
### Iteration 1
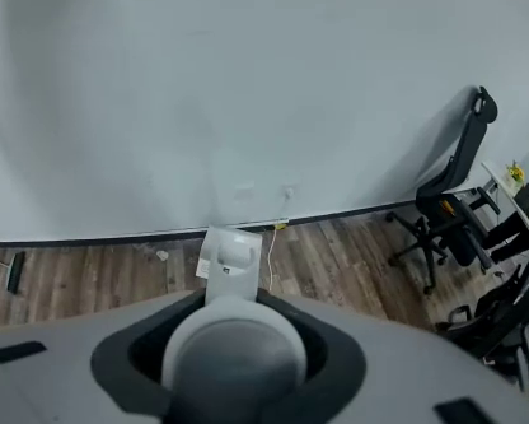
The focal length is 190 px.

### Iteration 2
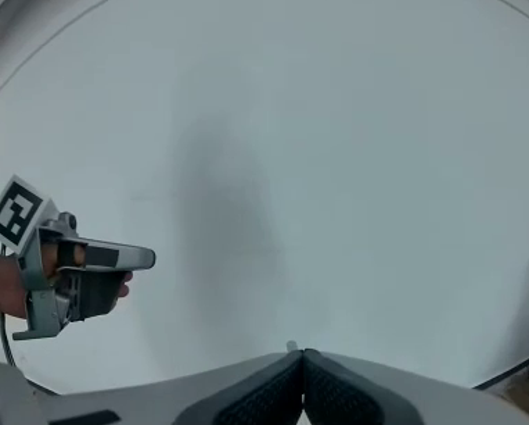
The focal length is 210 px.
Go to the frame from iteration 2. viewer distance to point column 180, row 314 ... 658 millimetres
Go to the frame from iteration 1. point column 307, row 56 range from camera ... 441 millimetres
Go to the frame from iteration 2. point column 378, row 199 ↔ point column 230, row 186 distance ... 428 millimetres
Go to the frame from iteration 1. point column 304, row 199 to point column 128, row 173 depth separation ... 448 millimetres
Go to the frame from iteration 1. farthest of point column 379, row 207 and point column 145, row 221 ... point column 379, row 207
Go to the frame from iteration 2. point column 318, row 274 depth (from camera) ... 587 millimetres
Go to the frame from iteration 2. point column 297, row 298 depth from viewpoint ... 601 millimetres
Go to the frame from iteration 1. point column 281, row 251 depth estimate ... 1114 millimetres
